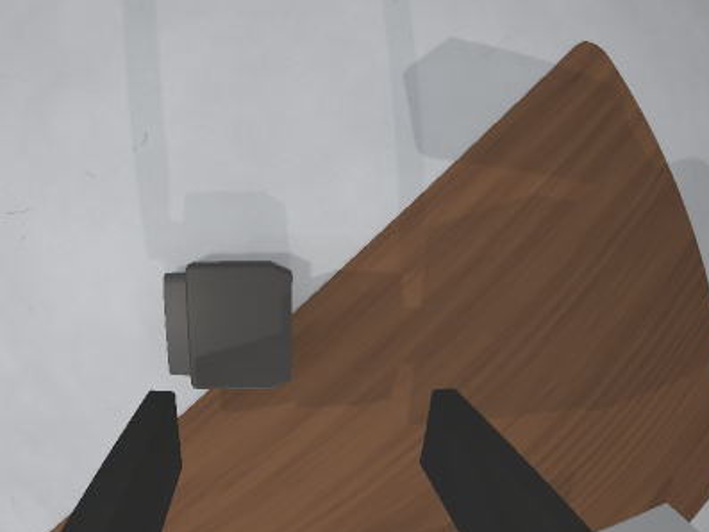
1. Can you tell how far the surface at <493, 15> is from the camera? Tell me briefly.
Looks like 0.125 meters.
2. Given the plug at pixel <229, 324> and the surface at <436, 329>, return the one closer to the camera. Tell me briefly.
Closer: the plug at pixel <229, 324>
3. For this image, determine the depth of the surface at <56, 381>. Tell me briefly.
Maybe 0.109 meters.
